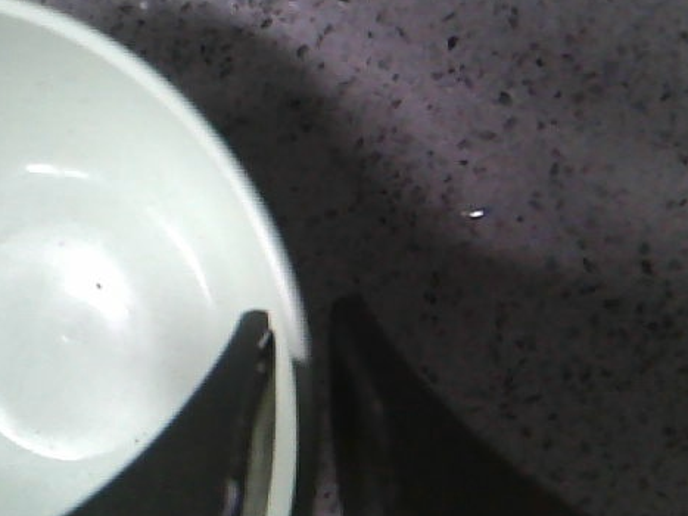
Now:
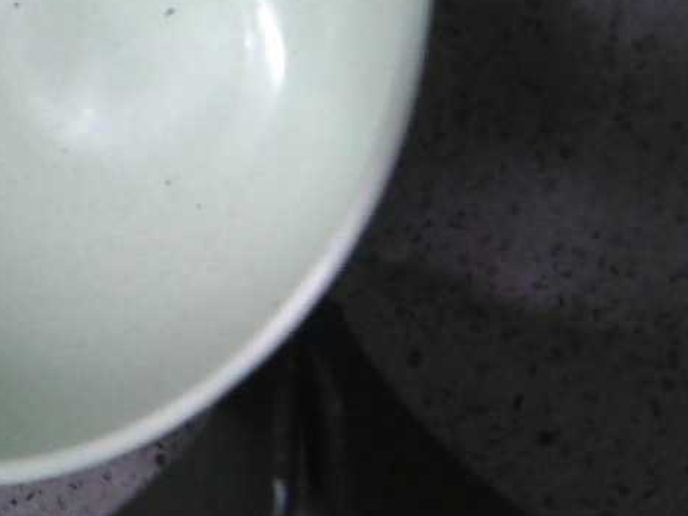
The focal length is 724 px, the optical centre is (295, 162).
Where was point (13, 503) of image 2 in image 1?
out of view
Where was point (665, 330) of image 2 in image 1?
out of view
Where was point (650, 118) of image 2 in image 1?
[528, 414]
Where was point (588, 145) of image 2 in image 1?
[477, 434]
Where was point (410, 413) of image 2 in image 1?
on the gripper
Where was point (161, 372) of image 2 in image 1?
out of view
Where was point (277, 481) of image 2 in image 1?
on the gripper
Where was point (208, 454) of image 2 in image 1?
on the gripper
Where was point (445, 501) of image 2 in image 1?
on the gripper
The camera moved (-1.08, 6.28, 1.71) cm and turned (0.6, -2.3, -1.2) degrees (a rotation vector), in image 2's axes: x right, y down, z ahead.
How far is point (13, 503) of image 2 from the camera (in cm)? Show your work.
Same point in image 1: out of view, so can't triangulate
Estimated depth ≈ 15.5 cm
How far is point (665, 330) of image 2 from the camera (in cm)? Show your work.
Same point in image 1: out of view, so can't triangulate
Estimated depth ≈ 13.0 cm
